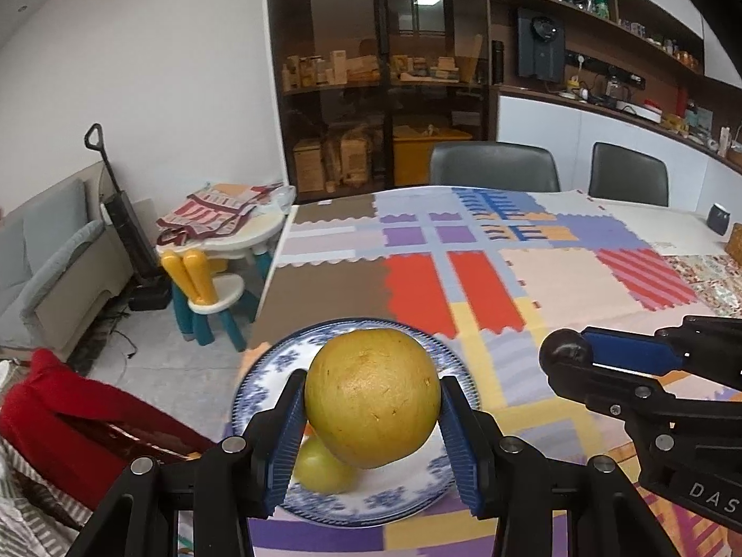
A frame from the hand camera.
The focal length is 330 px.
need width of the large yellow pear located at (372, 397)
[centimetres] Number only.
4.6
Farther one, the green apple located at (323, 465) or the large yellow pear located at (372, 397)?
green apple
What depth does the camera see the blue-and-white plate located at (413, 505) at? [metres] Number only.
0.195
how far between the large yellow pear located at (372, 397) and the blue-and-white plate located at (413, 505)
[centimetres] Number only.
15.5
